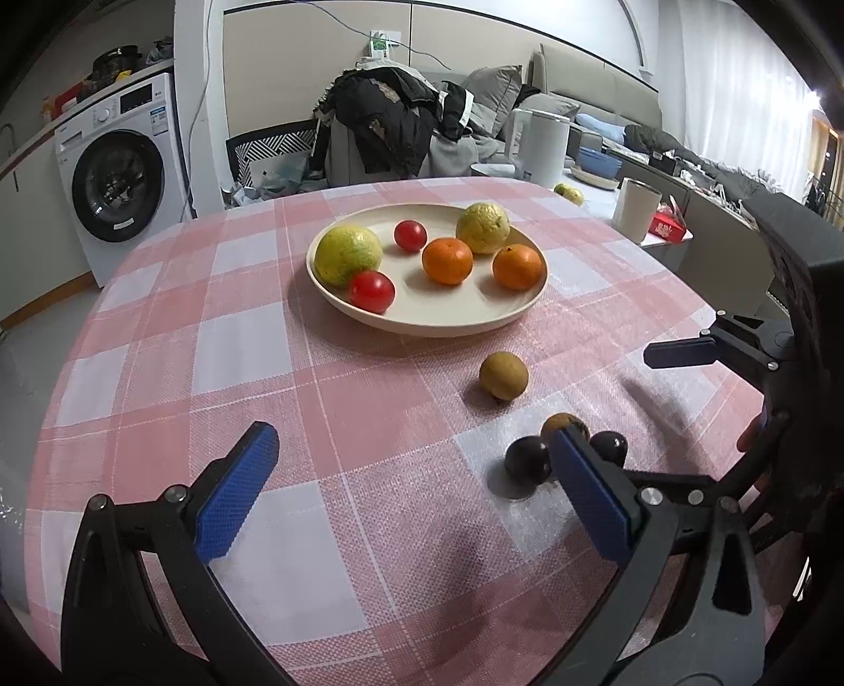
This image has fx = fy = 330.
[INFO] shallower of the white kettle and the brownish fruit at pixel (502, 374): The brownish fruit.
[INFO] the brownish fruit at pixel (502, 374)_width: 3cm.
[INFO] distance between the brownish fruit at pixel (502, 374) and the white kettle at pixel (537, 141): 83cm.
